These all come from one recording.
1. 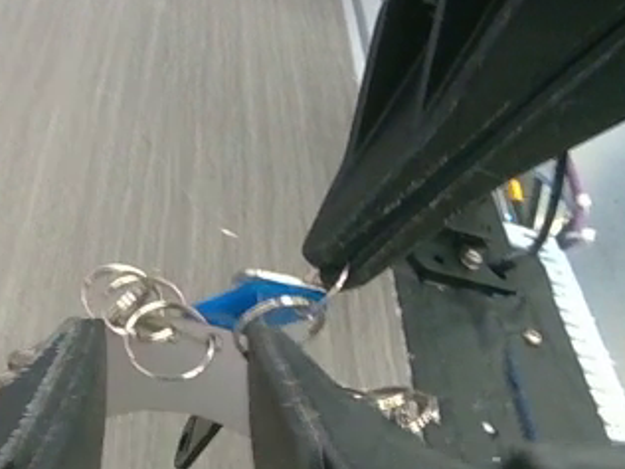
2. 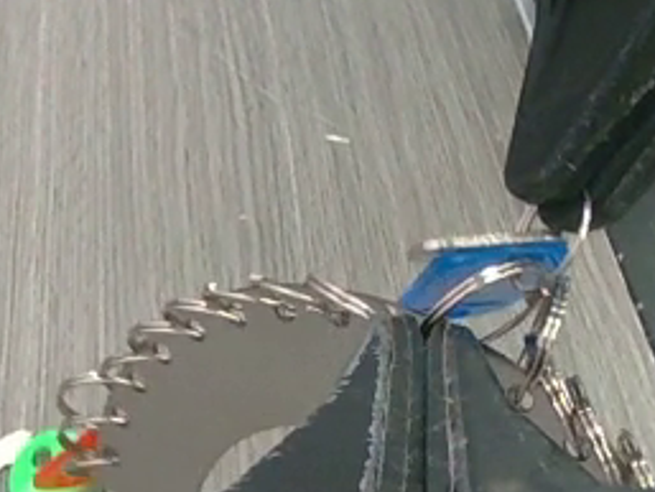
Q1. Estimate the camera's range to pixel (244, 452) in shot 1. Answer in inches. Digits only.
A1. 12.7

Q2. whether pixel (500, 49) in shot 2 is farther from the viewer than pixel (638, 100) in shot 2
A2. Yep

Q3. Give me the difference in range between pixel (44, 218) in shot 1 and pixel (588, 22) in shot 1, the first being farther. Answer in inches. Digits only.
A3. 8.5

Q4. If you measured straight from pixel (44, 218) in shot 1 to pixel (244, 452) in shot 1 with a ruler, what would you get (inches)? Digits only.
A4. 5.9

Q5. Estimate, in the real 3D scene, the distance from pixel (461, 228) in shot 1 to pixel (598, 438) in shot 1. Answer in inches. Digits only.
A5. 5.5

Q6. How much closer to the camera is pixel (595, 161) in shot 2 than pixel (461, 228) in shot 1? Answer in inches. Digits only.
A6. 13.9

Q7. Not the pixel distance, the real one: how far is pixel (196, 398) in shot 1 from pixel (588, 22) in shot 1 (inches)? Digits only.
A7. 4.5

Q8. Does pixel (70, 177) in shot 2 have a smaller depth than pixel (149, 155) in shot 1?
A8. Yep

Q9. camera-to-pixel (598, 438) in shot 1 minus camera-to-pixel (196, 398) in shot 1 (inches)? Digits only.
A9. 9.0

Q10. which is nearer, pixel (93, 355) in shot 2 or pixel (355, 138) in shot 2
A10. pixel (93, 355) in shot 2

